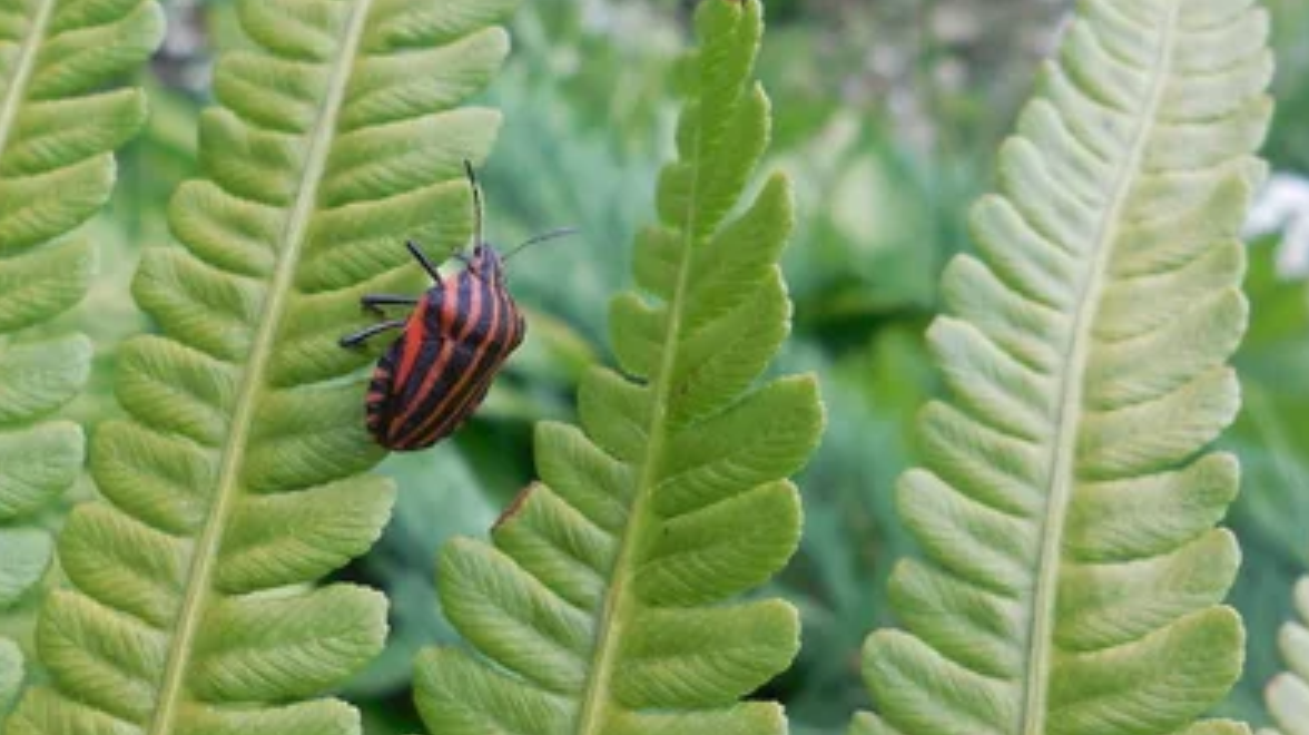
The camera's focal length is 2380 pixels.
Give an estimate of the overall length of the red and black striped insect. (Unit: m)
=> about 0.013 metres
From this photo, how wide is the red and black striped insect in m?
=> about 0.006 metres
